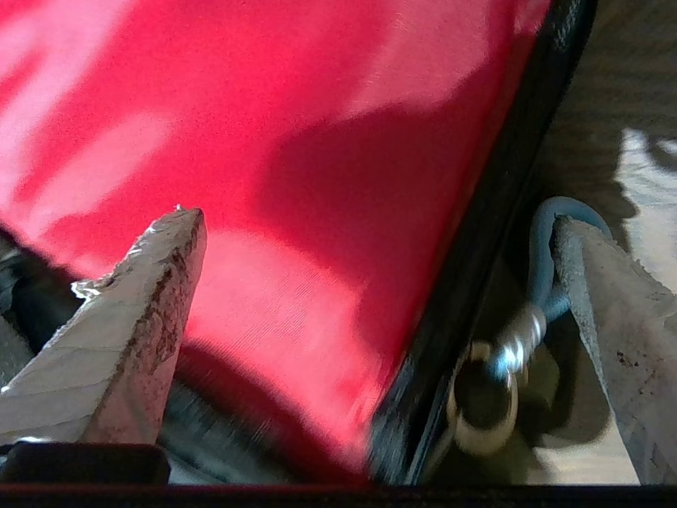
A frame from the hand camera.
Query: Depth ordering question: the spot at pixel (584, 125) in front of the spot at pixel (17, 138) relative to the camera?
Result: yep
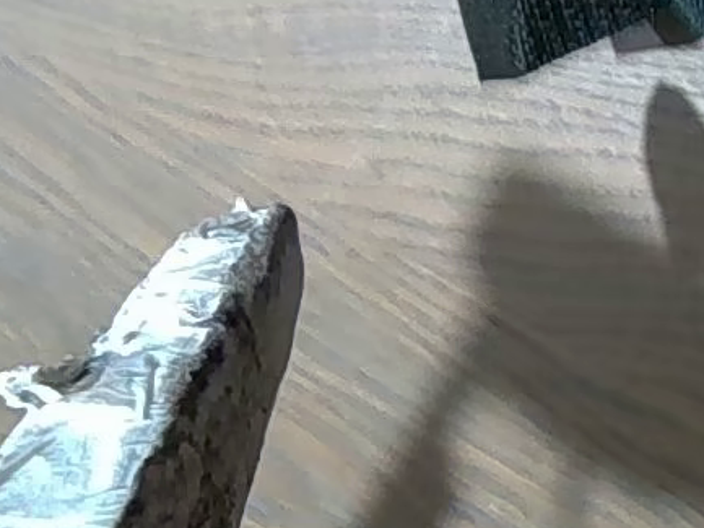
Query: Depth ordering question: the spot at pixel (169, 10) in front of the spot at pixel (586, 246) relative to the camera?
Result: nope
